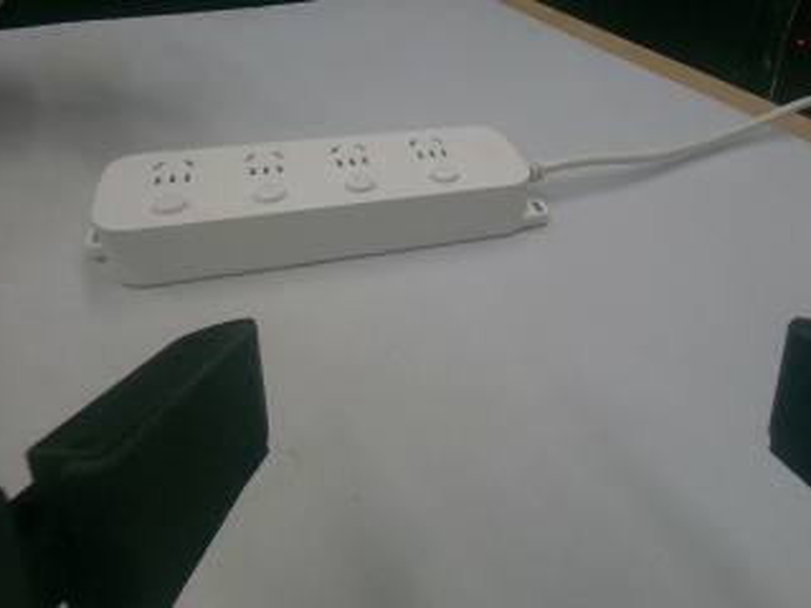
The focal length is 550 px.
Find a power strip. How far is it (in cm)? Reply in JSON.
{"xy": [211, 211], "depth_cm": 23.9}
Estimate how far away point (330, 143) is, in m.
0.29
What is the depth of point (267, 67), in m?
0.44
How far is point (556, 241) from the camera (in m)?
0.29
